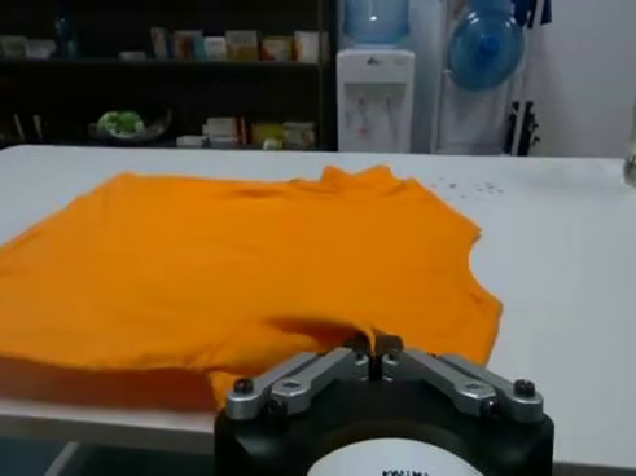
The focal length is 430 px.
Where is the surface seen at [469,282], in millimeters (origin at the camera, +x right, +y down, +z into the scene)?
(146, 43, 403)

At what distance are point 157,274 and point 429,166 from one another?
0.467 m

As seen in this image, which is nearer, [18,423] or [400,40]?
[18,423]

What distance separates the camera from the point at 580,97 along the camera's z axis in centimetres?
182.3

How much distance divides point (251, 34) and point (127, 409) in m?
1.886

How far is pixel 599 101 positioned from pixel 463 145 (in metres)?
0.612

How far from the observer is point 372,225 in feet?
1.724

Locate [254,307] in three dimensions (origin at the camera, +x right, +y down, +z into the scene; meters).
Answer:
(-0.056, 0.062, 0.388)

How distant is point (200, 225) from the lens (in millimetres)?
545

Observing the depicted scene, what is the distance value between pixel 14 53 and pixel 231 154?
78.63 inches

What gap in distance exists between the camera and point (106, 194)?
2.090ft

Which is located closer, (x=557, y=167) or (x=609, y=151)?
(x=557, y=167)

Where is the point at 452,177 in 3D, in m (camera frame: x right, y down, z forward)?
(0.214, -0.095, 0.665)

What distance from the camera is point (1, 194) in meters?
0.678

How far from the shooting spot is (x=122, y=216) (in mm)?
572

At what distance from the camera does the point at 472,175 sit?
667 millimetres

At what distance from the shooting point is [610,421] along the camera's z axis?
263 millimetres

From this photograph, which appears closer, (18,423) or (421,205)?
(18,423)

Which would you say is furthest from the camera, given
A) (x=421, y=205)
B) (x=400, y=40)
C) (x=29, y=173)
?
(x=400, y=40)

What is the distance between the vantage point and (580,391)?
0.937ft

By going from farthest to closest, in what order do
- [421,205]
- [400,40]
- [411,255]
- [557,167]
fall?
[400,40] → [557,167] → [421,205] → [411,255]

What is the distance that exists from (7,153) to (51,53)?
5.059 ft

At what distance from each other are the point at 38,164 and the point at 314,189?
0.524 m
